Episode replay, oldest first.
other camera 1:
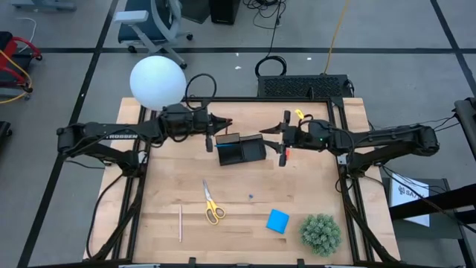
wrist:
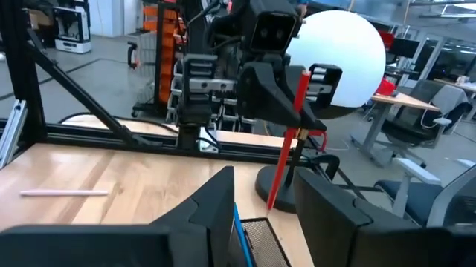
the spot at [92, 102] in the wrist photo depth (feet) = 1.8
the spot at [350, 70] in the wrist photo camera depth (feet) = 1.3
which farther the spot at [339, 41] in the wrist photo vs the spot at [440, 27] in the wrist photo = spot at [440, 27] in the wrist photo
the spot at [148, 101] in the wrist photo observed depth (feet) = 9.0
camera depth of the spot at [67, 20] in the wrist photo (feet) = 14.1
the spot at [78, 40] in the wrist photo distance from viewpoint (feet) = 14.5
